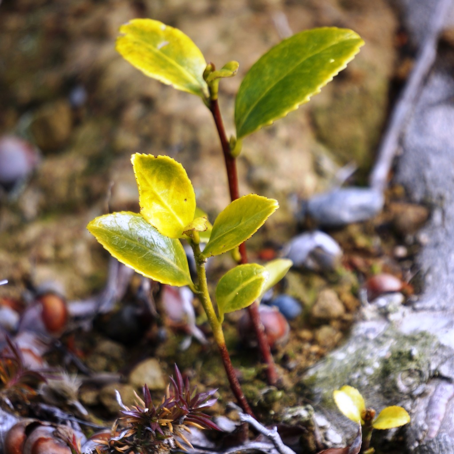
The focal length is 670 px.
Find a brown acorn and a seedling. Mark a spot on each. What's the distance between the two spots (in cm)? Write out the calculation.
Brown acorn: pixel (269, 325), depth ≈ 16.5 cm
Seedling: pixel (172, 180), depth ≈ 11.9 cm
Offset in the image plane ≈ 3.8 cm
Depth offset = 16.5 - 11.9 = 4.6 cm
Distance = √(offset in the image plane² + depth offset²) = √(3.8² + 4.6²) = 6.0 cm
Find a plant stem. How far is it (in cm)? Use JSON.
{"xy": [241, 248], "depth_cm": 14.0}
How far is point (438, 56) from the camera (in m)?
0.22
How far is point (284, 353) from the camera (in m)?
0.17
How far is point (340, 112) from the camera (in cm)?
21.8
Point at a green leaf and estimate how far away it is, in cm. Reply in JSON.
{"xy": [291, 75], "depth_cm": 12.9}
